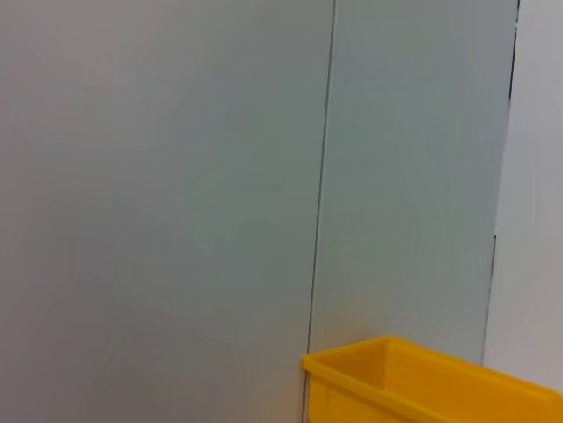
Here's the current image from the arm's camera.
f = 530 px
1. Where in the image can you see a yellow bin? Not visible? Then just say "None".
<423, 387>
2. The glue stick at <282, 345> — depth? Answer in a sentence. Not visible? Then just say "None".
None
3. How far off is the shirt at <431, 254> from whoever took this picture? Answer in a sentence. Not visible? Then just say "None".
None
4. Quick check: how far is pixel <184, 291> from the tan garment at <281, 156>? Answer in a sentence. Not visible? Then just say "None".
None
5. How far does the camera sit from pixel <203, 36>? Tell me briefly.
Maybe 15.4 inches.
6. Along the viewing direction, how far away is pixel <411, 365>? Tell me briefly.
Roughly 22.4 inches from the viewpoint.
